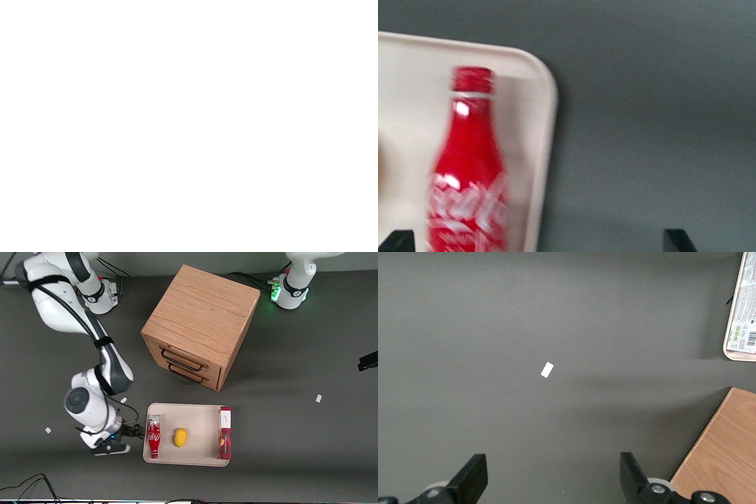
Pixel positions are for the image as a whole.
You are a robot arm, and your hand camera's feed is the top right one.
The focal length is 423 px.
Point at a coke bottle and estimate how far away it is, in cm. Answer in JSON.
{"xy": [463, 201], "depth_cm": 26.0}
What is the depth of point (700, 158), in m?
0.294
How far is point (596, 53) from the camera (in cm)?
30.8
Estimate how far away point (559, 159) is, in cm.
30.5
